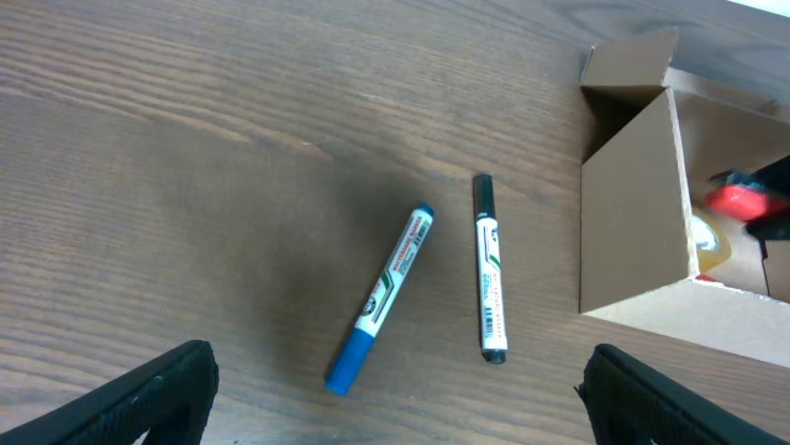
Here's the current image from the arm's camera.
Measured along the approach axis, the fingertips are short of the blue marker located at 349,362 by 0.110 metres.
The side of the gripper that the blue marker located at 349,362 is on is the left.
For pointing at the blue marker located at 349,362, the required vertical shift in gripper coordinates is down.
